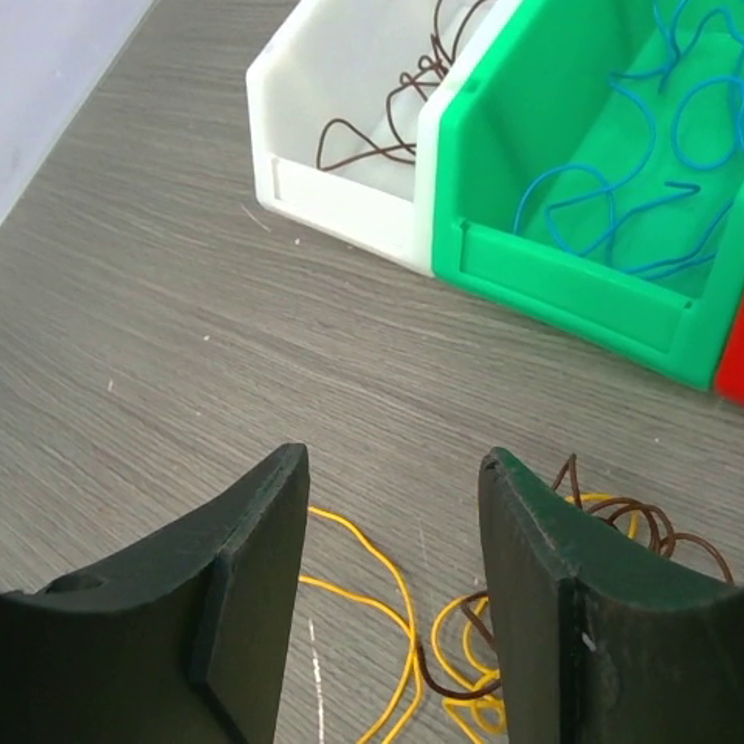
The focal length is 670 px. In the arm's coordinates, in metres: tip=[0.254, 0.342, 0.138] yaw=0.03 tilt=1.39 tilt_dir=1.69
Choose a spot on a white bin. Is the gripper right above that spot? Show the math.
White bin: pixel (340, 53)
Going straight down, the gripper lands at: (533, 573)
Gap right in the image ≈ -0.058 m
Gap up in the image ≈ 0.250 m
Image right, in the arm's axes = (cos(yaw), sin(yaw)) = (cos(0.03), sin(0.03)) = (1.000, 0.030)
Image up, in the arm's axes = (-sin(yaw), cos(yaw)) = (-0.030, 1.000)
Move = gap right × image right + gap up × image up = -0.058 × (1.000, 0.030) + 0.250 × (-0.030, 1.000) = (-0.066, 0.248) m
New position = tip + move = (0.254, 0.342) + (-0.066, 0.248) = (0.188, 0.590) m
Length of the move = √((-0.066)² + 0.248²) = 0.257 m
Lined up (within 0.02 m)? 0.257 ≥ 0.02, so no
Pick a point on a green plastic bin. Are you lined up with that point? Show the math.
Green plastic bin: pixel (535, 117)
Going straight down, the gripper lands at: (533, 573)
Gap right in the image ≈ 0.032 m
Gap up in the image ≈ 0.172 m
Image right, in the arm's axes = (cos(yaw), sin(yaw)) = (cos(0.03), sin(0.03)) = (1.000, 0.030)
Image up, in the arm's axes = (-sin(yaw), cos(yaw)) = (-0.030, 1.000)
Move = gap right × image right + gap up × image up = 0.032 × (1.000, 0.030) + 0.172 × (-0.030, 1.000) = (0.027, 0.173) m
New position = tip + move = (0.254, 0.342) + (0.027, 0.173) = (0.281, 0.515) m
Length of the move = √(0.027² + 0.173²) = 0.175 m
Lined up (within 0.02 m)? 0.175 ≥ 0.02, so no
